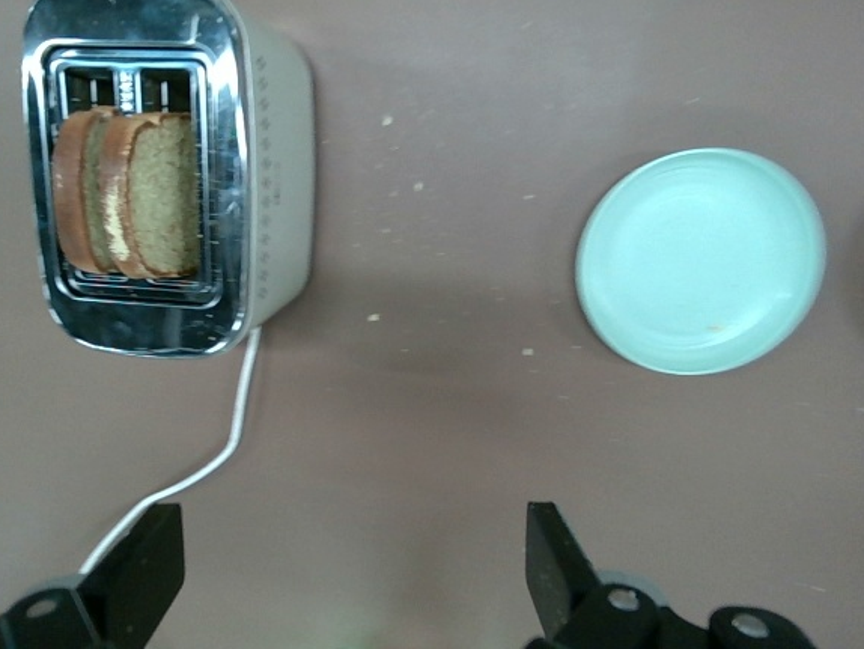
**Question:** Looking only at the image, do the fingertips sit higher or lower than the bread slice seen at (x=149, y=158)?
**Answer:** Lower

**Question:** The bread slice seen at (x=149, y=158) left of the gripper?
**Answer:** Yes

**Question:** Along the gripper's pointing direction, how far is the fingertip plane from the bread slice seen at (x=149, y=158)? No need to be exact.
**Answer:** 0.20 metres

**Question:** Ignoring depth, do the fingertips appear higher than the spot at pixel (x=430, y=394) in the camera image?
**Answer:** No

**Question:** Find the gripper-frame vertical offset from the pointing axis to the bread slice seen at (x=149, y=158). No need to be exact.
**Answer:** Up 0.13 metres

